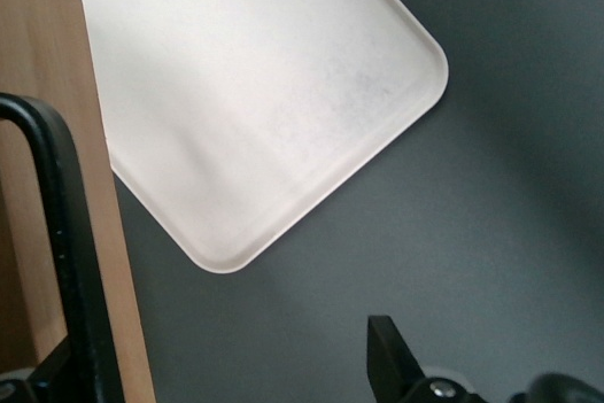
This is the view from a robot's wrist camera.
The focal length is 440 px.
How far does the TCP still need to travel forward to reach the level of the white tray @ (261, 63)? 0.233 m
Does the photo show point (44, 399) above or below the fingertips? below
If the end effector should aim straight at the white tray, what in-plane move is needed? 0.009 m right; 0.116 m up
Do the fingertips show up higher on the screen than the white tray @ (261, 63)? no
